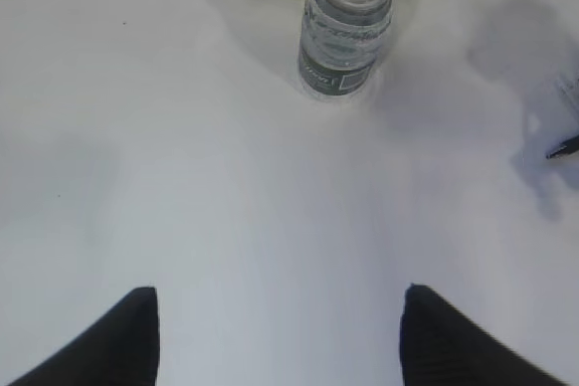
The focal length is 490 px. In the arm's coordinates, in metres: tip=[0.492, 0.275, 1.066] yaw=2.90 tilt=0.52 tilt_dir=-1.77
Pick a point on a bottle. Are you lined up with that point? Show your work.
Bottle: at (348, 6)
Where the gripper would land: (281, 283)
Error right in the picture ≈ 0.039 m
Error up in the picture ≈ 0.165 m
Picture right, in the arm's axes = (cos(yaw), sin(yaw)) = (cos(2.90), sin(2.90)) = (-0.971, 0.239)
Picture up, in the arm's axes = (-sin(yaw), cos(yaw)) = (-0.239, -0.971)
Move = error right × picture right + error up × picture up = 0.039 × (-0.971, 0.239) + 0.165 × (-0.239, -0.971) = (-0.077, -0.151) m
Target = tip + move = (0.492, 0.275) + (-0.077, -0.151) = (0.415, 0.124) m
Distance to move = √((-0.077)² + (-0.151)²) = 0.169 m
Lined up (within 0.02 m)? 0.169 ≥ 0.02, so no
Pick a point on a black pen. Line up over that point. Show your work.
Black pen: at (574, 145)
Where the gripper would land: (281, 283)
Error right in the picture ≈ 0.243 m
Error up in the picture ≈ 0.117 m
Picture right, in the arm's axes = (cos(yaw), sin(yaw)) = (cos(2.90), sin(2.90)) = (-0.971, 0.239)
Picture up, in the arm's axes = (-sin(yaw), cos(yaw)) = (-0.239, -0.971)
Move = error right × picture right + error up × picture up = 0.243 × (-0.971, 0.239) + 0.117 × (-0.239, -0.971) = (-0.264, -0.056) m
Target = tip + move = (0.492, 0.275) + (-0.264, -0.056) = (0.228, 0.219) m
Distance to move = √((-0.264)² + (-0.056)²) = 0.270 m
Lined up to begin with (within 0.02 m)? 0.270 ≥ 0.02, so no
